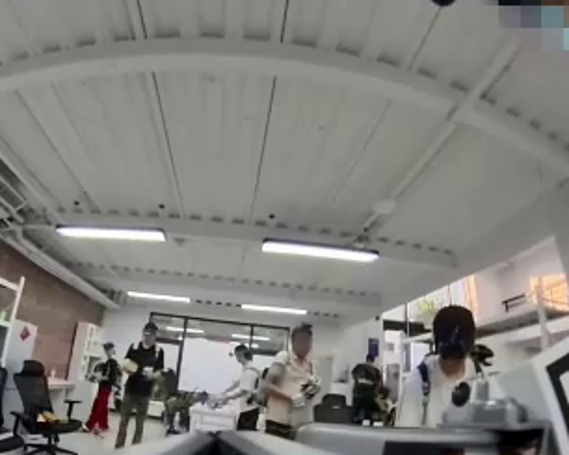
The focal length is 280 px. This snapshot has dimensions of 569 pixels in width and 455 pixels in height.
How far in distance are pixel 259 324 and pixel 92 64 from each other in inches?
180.62

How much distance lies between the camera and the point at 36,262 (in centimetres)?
296.7

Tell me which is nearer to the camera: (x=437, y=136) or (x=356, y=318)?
(x=437, y=136)

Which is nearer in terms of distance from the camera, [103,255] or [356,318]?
[103,255]

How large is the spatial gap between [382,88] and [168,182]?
180.1cm

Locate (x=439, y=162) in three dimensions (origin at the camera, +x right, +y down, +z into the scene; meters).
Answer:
(1.189, -0.525, 2.194)

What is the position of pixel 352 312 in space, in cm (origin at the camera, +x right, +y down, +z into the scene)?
(131.1, 154.1, 520.7)

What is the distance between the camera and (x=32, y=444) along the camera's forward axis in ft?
4.907

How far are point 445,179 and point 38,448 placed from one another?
4.520 metres

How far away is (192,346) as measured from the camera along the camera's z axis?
14.715ft

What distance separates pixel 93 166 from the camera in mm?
2112

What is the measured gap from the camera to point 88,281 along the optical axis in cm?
421.3

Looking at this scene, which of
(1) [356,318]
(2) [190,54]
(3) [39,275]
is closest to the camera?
(2) [190,54]

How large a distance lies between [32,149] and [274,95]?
6.500 ft

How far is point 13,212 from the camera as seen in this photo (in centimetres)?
207.5

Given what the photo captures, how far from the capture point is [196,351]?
4.468m

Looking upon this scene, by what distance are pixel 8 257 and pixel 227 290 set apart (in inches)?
131.14

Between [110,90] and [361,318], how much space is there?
535.5cm

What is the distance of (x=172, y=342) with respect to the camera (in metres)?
4.441

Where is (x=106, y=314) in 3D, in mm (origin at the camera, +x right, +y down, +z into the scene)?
(-3334, 1566, 4430)

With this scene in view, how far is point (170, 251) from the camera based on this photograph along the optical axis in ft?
11.936

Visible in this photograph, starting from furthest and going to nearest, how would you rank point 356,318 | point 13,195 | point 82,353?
1. point 356,318
2. point 82,353
3. point 13,195

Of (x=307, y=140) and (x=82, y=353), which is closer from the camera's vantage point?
(x=307, y=140)
